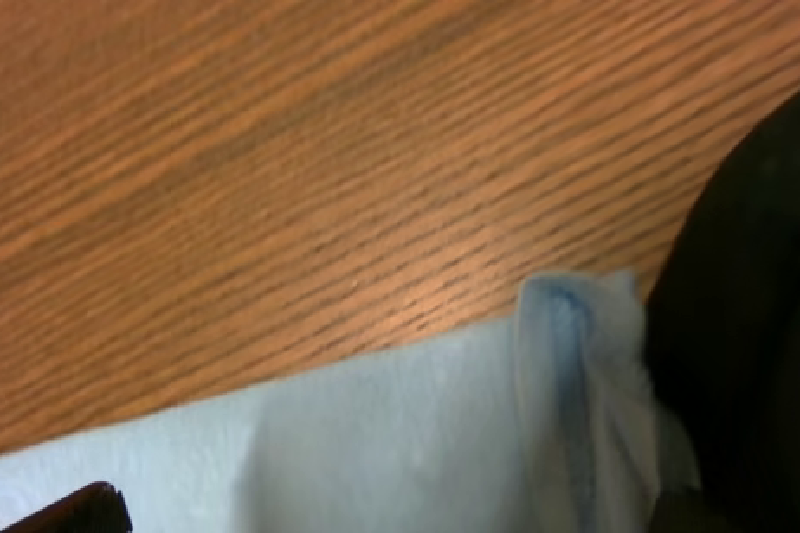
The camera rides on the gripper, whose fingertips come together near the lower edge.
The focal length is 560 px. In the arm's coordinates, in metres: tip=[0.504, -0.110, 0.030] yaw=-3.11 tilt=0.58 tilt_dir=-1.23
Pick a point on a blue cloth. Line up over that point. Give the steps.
Blue cloth: pixel (421, 483)
Spot straight below the gripper: (417, 478)
Offset right in the image ≈ 0.001 m
Offset up in the image ≈ -0.001 m
Image right, in the arm's axes = (cos(yaw), sin(yaw)) = (cos(-3.11), sin(-3.11)) = (-1.000, -0.032)
Image up, in the arm's axes = (-sin(yaw), cos(yaw)) = (0.032, -1.000)
Move = offset right × image right + offset up × image up = 0.001 × (-1.000, -0.032) + (-0.001) × (0.032, -1.000) = (-0.001, 0.001) m
New position = tip + move = (0.504, -0.110) + (-0.001, 0.001) = (0.503, -0.109) m
Distance to move = √((-0.001)² + 0.001²) = 0.001 m
Lined up already (within 0.02 m)? 0.001 < 0.02, so yes
